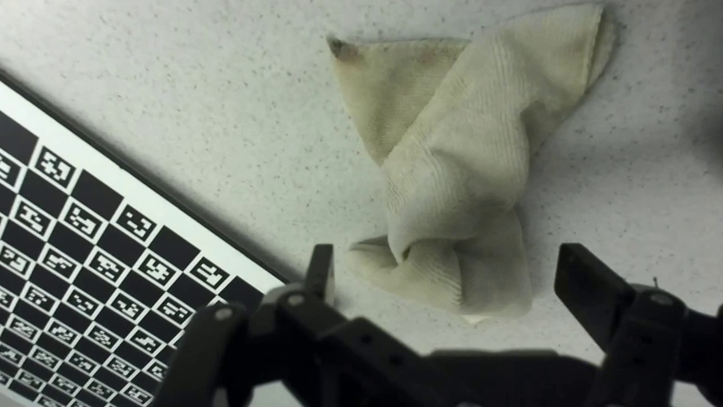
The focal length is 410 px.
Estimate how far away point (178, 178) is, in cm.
27.8
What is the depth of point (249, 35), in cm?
21.9
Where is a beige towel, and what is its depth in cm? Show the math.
Location: (463, 164)
Edge pixels: (471, 40), (500, 317)
Size in the image = sqrt((500 - 471)^2 + (317 - 40)^2) = 279 px
Actual size: about 14.4 cm
Distance from the camera = focal length * actual size / size in the image = 410 * 14.4 / 279 = 21.2 cm
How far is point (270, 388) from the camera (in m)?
0.389
